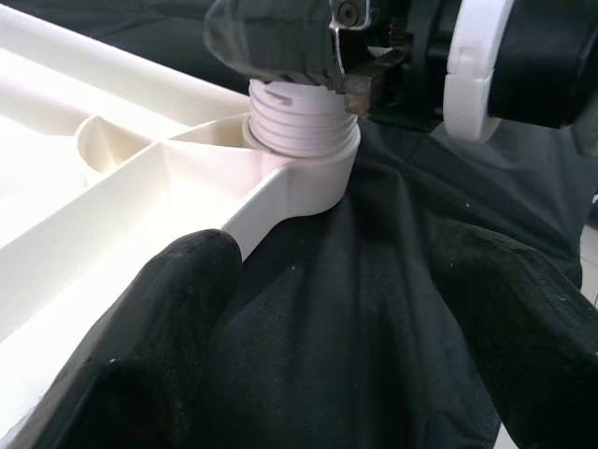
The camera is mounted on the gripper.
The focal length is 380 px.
- Give the range difference of pixel (253, 410) relative to pixel (511, 281). In cm, please. No need to be exact. Write numbers in words.
- Five centimetres
- Looking at this photo, would you say pixel (399, 306) is nearer to the camera than pixel (491, 325)?
- No
- Report the depth value at pixel (250, 14). In cm, please. No need to be exact. Write numbers in words.
- Ten centimetres
- Pixel (425, 354) is how far from the camera (cm)? No need to be exact. Write numbers in words.
- Thirteen centimetres
- depth of pixel (336, 308)
In cm, please. No need to be exact. Write numbers in words.
- Fourteen centimetres
